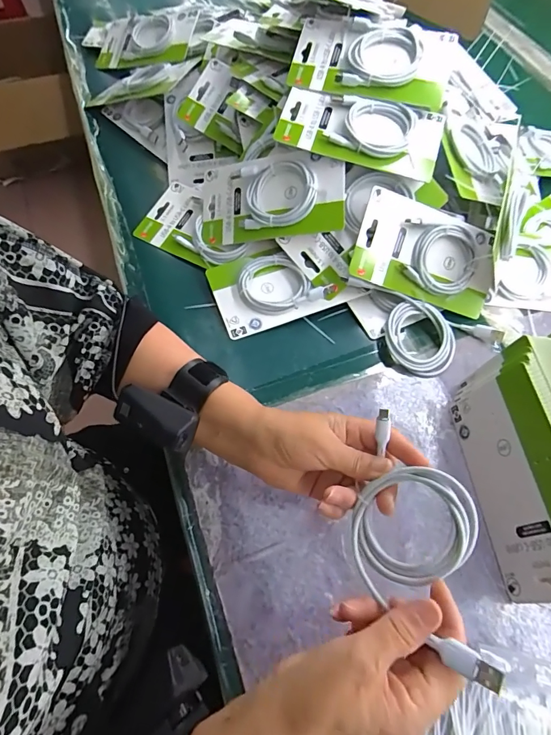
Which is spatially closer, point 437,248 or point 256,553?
point 256,553

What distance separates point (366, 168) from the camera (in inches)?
17.90

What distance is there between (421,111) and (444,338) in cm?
26.1

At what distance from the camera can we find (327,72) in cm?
48.2

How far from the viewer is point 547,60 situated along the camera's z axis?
2.711ft

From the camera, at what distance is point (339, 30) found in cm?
48.3

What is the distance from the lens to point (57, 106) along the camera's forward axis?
1423mm

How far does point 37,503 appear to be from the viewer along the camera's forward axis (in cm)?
24.5

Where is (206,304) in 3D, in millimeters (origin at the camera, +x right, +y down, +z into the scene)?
(-81, -75, 485)

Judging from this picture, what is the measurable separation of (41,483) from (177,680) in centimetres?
15.4

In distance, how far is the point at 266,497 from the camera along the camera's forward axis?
382 mm

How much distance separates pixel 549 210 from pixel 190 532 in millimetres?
605

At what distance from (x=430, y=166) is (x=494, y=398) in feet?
0.876

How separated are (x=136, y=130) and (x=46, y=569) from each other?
2.022 ft

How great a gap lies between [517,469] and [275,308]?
287 millimetres

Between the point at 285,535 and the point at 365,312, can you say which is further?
the point at 365,312

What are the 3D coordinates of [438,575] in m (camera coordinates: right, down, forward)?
(0.105, 0.134, 0.266)

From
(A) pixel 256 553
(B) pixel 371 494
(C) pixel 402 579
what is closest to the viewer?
(C) pixel 402 579

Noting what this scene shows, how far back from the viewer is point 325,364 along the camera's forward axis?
45.8 cm

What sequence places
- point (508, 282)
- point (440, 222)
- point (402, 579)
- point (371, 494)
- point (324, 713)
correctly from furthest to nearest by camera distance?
point (508, 282)
point (440, 222)
point (371, 494)
point (402, 579)
point (324, 713)

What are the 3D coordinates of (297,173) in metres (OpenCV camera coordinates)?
(0.025, -0.221, 0.470)

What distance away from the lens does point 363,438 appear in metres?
0.333

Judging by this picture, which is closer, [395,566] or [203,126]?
[395,566]
